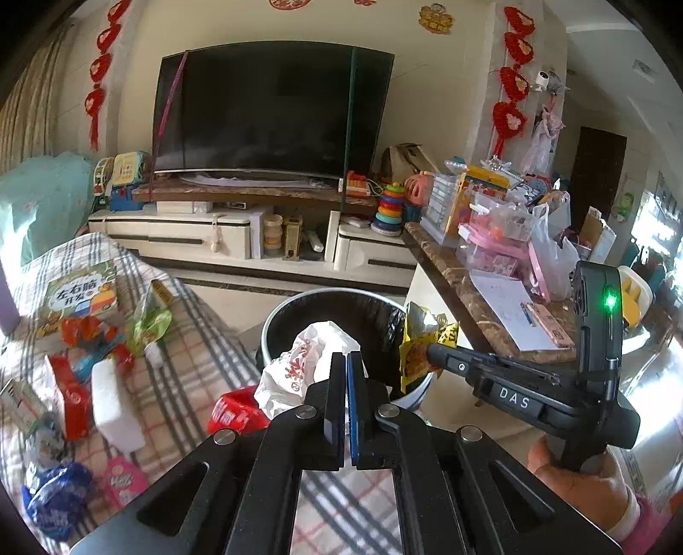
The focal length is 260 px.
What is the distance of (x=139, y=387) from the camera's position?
19.6cm

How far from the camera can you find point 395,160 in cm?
124.2

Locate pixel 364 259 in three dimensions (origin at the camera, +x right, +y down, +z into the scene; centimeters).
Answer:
(8.8, -15.8, 121.6)

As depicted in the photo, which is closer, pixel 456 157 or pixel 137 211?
pixel 137 211

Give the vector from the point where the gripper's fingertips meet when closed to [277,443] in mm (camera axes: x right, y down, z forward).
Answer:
(-19, 7, -67)

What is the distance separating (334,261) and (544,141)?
1.475 m

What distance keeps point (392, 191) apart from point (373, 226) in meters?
0.185

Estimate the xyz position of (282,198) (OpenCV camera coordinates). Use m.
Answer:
(-0.276, -0.411, 1.070)

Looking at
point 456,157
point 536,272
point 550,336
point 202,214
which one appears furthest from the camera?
point 456,157

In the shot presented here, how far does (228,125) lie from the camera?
0.998m

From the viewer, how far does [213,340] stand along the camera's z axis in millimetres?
272

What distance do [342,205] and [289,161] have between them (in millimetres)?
363

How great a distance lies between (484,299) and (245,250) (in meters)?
1.021

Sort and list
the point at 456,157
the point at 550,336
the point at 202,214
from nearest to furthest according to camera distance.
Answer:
the point at 550,336
the point at 202,214
the point at 456,157

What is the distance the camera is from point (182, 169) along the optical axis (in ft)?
3.587

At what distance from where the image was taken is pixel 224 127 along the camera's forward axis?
1004 millimetres

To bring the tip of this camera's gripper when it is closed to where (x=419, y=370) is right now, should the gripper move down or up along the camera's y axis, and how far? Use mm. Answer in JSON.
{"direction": "down", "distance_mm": 39}

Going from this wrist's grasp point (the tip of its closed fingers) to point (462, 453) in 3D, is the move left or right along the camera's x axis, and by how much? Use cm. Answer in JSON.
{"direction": "right", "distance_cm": 3.3}

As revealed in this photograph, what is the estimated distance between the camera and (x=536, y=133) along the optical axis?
103.9 centimetres

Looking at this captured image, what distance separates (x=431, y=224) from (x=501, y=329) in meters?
0.498

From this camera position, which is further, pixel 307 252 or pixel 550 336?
pixel 307 252

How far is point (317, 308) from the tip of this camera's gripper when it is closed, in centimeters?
24.1

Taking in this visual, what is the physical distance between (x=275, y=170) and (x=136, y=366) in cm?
117.5

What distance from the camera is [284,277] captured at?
4.139ft

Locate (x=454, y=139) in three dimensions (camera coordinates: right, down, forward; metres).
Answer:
(0.637, -0.901, 1.252)

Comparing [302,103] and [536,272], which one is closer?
[536,272]

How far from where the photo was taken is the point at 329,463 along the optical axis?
0.215ft
